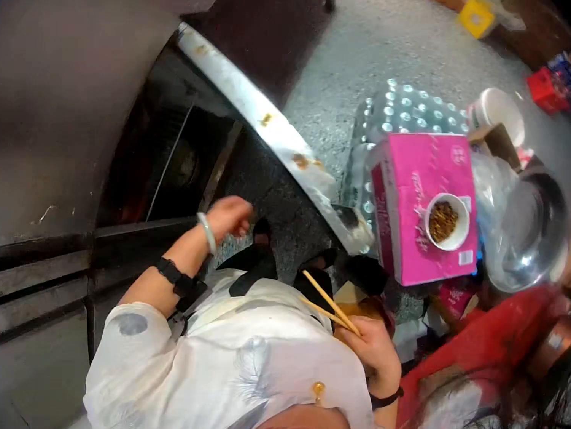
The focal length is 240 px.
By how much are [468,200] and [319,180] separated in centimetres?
40.5

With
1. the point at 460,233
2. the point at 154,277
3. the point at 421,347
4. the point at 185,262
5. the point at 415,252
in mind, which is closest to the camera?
the point at 154,277

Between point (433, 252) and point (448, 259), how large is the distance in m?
0.054

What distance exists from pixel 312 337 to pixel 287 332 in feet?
0.121

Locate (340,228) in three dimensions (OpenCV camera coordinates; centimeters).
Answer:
(8.2, 2.1, 34.5)

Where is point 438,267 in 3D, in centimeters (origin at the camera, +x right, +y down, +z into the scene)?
(36.6, 11.9, 46.2)

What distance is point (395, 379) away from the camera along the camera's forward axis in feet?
0.919

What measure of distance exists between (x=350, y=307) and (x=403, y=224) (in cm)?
58.2

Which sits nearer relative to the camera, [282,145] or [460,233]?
[282,145]

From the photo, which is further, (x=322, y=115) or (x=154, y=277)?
(x=322, y=115)

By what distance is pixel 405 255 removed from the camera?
47.1 cm

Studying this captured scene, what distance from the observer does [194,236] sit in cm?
35.8

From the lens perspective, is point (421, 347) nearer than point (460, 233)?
No

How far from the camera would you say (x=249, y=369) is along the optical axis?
184 mm

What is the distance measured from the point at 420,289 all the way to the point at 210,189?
48.56 inches

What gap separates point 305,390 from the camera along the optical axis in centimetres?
18.9

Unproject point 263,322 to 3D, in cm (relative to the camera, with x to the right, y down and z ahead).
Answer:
(-2.4, 12.2, 24.6)

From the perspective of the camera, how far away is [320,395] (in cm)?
18.9

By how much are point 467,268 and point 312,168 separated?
48.9 cm

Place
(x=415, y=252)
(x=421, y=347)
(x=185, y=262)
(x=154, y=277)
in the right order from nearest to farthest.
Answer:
(x=154, y=277), (x=185, y=262), (x=415, y=252), (x=421, y=347)

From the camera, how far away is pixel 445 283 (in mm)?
1007

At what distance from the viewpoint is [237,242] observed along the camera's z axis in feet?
3.982

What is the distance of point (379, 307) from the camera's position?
97.9 cm
